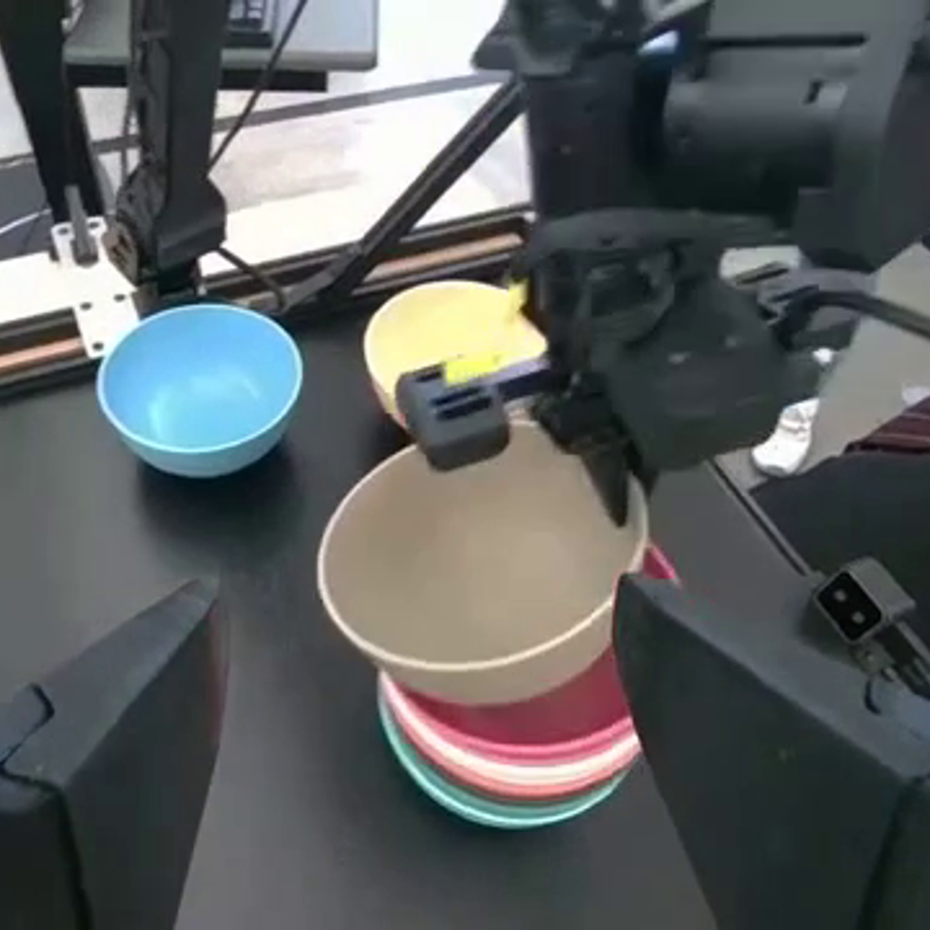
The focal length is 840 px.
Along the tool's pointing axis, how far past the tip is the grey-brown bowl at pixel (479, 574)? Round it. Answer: Estimated 0.29 metres.
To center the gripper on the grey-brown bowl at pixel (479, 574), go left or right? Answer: Right, I think.
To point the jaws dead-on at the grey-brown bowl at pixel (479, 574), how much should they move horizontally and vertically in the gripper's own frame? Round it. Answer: The gripper should go 0.06 metres to the right and 0.14 metres down.
